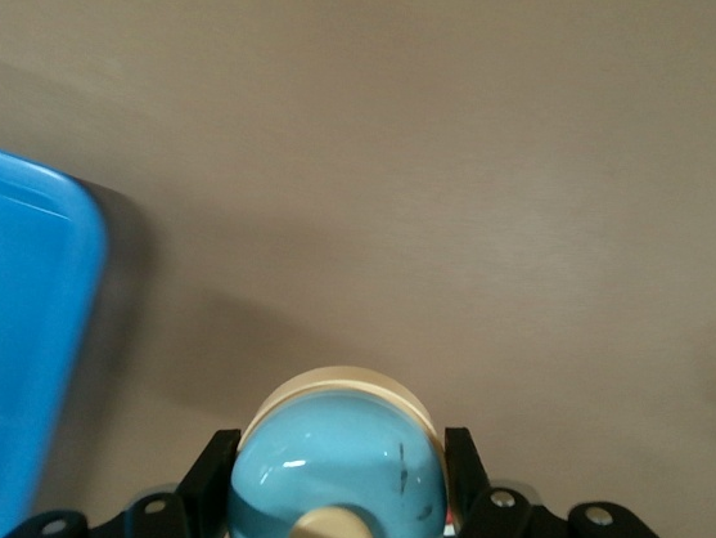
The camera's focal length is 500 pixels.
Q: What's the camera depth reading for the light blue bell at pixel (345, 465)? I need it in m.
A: about 0.119 m
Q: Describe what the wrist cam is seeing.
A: Two black gripper fingers are at the bottom edge, on either side of a shiny light blue dome with a cream rim and a cream knob. A bright blue object with a rounded corner is partly in view at the left. The rest is a plain tan surface with some soft shadows.
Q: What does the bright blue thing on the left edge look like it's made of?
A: Probably plastic
